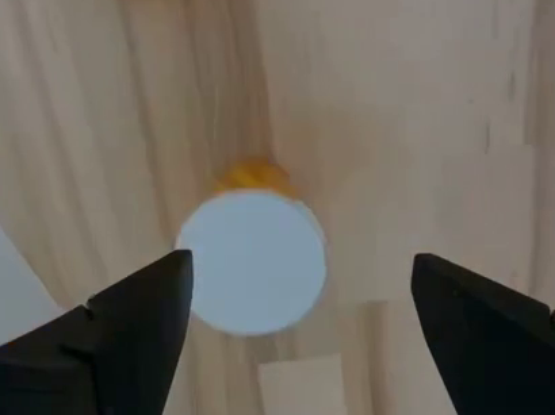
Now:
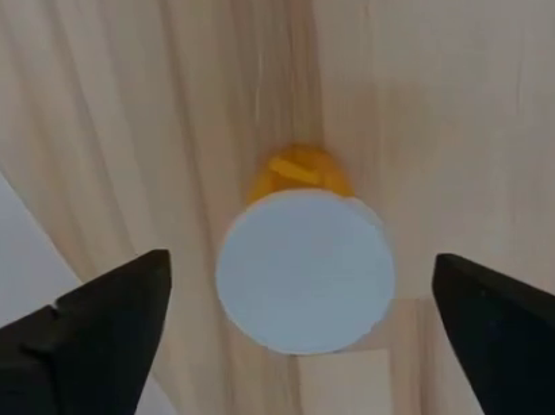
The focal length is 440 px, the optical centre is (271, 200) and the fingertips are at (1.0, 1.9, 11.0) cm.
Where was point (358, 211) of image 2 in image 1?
[301, 212]
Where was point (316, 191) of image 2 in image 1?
[264, 191]
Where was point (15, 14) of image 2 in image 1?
out of view
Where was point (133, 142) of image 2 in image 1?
[102, 163]
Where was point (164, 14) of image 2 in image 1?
[130, 50]
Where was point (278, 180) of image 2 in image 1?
[232, 187]
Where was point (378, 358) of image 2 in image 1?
[331, 365]
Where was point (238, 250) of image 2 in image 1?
[197, 248]
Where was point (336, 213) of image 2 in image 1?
[282, 215]
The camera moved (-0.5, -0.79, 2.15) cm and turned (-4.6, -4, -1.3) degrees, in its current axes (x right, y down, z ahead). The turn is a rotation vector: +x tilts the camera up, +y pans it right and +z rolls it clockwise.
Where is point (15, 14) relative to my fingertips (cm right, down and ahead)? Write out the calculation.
In image 1: out of view, so can't triangulate
Depth ≈ 14.9 cm
Right of the camera ≈ -8.8 cm
Down from the camera ≈ -6.4 cm
Offset = (right, down, depth) − fingertips = (-8.8, -6.4, 14.9) − (1.0, 1.9, 11.0) = (-9.8, -8.3, 3.9) cm
Between the fingers? no
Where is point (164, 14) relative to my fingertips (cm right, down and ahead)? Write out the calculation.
In image 1: (130, 50)
Lens distortion: small
With the camera's turn undone = (130, 50) rotated by (4.6, 4, 1.3) degrees = (163, 10)
Shift in y = 10 − 14 = -4 px, too small to triangulate
Depth ≈ 14.8 cm
Right of the camera = (x − centre x) × depth ÷ focal length = (164 − 271) × 14.8 ÷ 440 = -3.6 cm
Down from the camera = (y − centre y) × depth ÷ focal length = (14 − 200) × 14.8 ÷ 440 = -6.3 cm
Offset = (right, down, depth) − fingertips = (-3.6, -6.3, 14.8) − (1.0, 1.9, 11.0) = (-4.6, -8.2, 3.8) cm
Between the fingers? no
